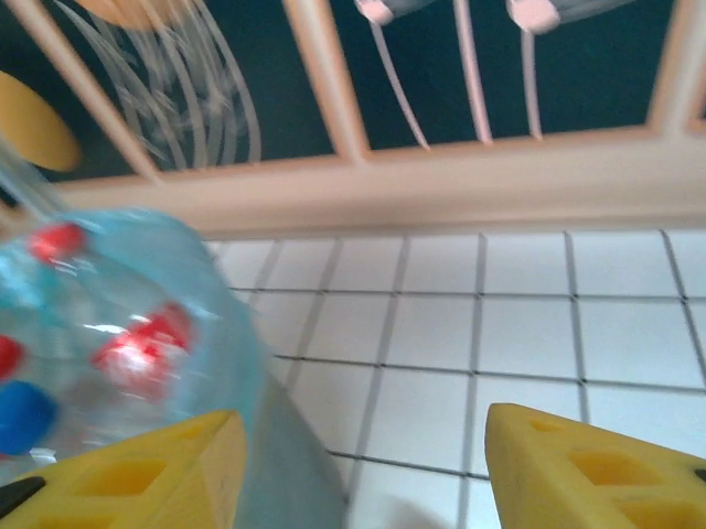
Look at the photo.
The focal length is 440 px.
Q1. Would the hand remain short of the bin at column 221, row 331 following a 10 inches forward move along its axis? Reply YES or NO.
A1. NO.

Q2. For the next grasp on the bin at column 221, row 331, shift left or shift right? Tell me briefly.
A2. Left, judging by the image.

